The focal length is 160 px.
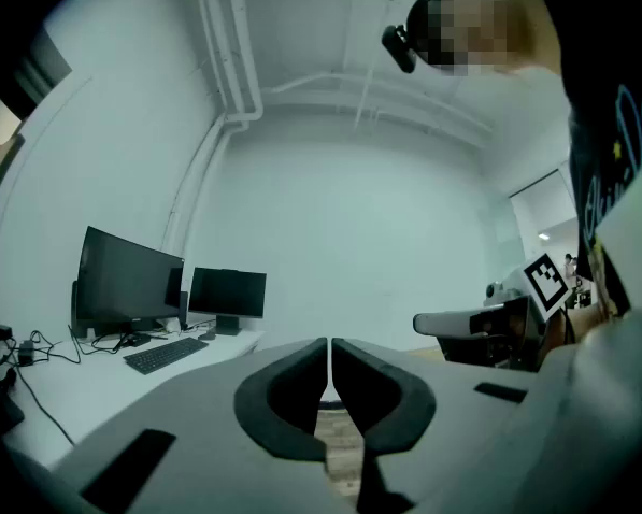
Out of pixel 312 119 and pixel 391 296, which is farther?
pixel 312 119

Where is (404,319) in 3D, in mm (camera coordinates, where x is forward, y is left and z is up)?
(1370, -797, -598)

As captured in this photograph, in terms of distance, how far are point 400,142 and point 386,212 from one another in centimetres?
133.3

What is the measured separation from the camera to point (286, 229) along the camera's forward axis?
146.9 cm

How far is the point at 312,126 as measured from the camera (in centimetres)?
186.3

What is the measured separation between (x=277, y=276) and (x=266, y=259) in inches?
7.36

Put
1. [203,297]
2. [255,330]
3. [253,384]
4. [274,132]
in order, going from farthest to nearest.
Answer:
1. [274,132]
2. [255,330]
3. [203,297]
4. [253,384]

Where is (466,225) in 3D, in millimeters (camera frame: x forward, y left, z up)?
(1699, -1926, 442)

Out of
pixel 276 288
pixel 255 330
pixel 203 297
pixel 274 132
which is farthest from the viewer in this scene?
pixel 274 132

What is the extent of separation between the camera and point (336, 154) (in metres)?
1.756

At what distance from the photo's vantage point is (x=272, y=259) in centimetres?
139.2

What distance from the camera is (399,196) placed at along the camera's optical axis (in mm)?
1681

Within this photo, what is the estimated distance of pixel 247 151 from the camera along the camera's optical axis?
1677 mm

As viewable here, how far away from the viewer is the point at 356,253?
4.849 ft

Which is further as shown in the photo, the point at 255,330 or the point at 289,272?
the point at 289,272

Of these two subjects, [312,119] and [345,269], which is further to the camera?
[312,119]

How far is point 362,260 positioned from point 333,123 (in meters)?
1.990

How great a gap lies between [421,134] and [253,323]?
351.8 centimetres

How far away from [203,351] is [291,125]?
2.554 meters

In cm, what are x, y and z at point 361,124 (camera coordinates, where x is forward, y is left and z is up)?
(196.5, -58.2, 195.9)

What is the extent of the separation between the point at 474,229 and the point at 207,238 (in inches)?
126.82

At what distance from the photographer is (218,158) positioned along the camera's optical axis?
1.361m

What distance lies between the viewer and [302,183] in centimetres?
160.9
